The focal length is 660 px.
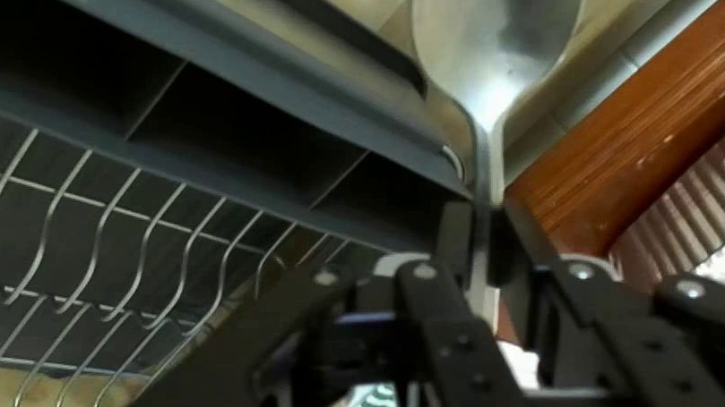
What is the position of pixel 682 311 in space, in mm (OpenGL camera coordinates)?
(56, -19, -116)

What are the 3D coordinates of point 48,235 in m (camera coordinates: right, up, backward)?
(-0.194, -0.020, -0.407)

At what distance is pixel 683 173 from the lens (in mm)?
375

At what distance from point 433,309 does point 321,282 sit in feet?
0.07

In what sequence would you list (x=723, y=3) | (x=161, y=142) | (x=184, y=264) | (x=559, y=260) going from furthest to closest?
(x=184, y=264), (x=723, y=3), (x=161, y=142), (x=559, y=260)

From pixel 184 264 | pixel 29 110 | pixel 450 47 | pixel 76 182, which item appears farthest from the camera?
pixel 184 264

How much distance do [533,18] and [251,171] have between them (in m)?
0.17

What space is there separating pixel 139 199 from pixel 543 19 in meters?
0.32

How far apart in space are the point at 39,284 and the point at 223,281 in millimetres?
120

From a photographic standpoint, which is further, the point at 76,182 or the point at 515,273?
the point at 76,182

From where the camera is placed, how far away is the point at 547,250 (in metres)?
0.14

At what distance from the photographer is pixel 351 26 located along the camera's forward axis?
361 mm

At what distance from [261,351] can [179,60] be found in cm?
16.9

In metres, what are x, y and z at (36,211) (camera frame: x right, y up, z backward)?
(-0.194, -0.005, -0.390)

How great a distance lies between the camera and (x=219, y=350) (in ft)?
0.34

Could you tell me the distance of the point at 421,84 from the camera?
412mm

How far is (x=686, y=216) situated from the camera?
0.35 meters

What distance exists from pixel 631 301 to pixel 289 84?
0.19m

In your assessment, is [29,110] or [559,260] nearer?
[559,260]

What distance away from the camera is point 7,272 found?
41.9 cm

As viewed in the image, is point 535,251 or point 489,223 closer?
point 535,251

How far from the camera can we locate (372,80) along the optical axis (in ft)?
1.16

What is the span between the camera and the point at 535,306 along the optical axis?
0.14 meters
